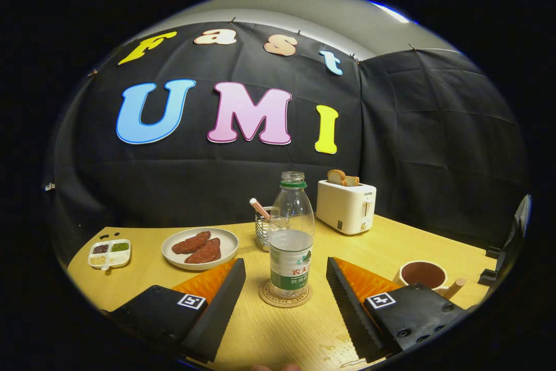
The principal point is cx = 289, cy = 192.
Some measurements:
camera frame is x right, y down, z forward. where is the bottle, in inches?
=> 0.1, 1.3, 7.6
